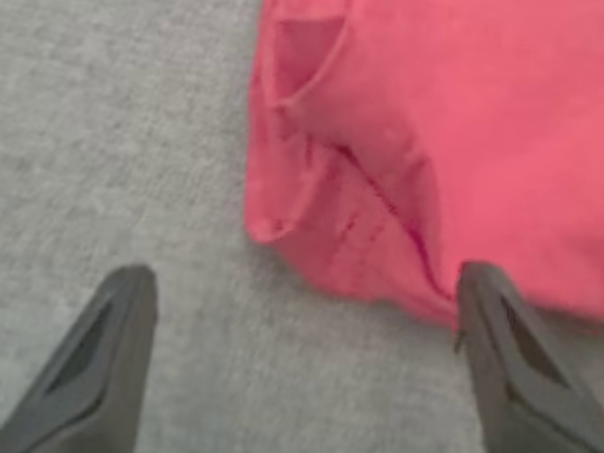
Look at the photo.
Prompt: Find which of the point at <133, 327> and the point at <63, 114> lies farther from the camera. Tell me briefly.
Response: The point at <63, 114> is more distant.

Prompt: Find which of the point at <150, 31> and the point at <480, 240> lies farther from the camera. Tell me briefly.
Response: The point at <150, 31> is more distant.

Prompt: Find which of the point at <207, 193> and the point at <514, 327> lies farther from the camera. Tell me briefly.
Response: The point at <207, 193> is more distant.

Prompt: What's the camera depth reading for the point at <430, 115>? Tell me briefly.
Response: 14.0 cm from the camera.

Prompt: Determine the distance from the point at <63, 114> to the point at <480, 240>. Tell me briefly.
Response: About 7.6 cm apart.

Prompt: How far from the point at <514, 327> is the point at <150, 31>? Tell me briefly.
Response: Roughly 9.6 cm.

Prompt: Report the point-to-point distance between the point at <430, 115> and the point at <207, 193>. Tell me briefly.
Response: Estimated: 4.3 cm.

